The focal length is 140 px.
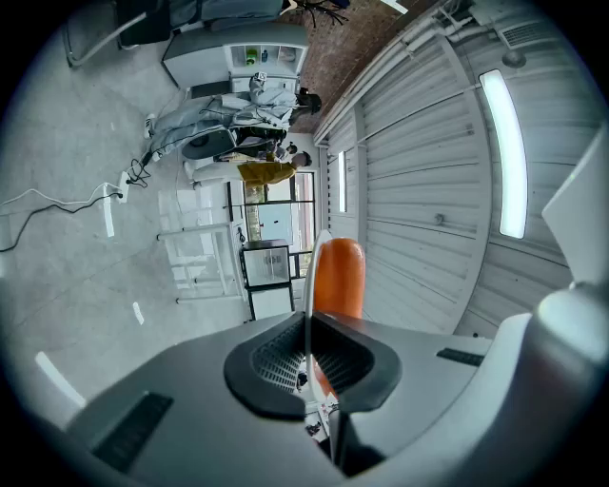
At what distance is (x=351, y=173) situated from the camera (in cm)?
279.5

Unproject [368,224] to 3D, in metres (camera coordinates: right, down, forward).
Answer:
(1.168, -0.319, 2.513)

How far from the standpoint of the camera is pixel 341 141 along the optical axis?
294.9 cm

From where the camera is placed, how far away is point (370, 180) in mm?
2291

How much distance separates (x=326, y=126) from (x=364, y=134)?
3.583 feet

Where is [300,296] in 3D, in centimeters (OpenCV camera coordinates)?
(-15.6, 163.9, 417.5)

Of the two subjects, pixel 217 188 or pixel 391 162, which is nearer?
pixel 391 162

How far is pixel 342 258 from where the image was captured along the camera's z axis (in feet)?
0.391

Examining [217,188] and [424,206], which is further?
[217,188]

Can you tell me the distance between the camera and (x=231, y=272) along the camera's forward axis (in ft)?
4.331

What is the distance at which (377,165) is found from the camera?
2.069 metres

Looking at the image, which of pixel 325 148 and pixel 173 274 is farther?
pixel 325 148

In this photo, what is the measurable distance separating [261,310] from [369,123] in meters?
3.260

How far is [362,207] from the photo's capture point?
2.431m

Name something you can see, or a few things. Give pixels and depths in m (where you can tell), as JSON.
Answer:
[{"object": "plate", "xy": [316, 249]}, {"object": "orange food", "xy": [340, 275], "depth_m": 0.117}]

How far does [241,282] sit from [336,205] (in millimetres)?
3121

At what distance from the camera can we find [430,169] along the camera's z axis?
4.068 ft

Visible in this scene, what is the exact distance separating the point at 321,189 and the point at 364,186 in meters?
1.891
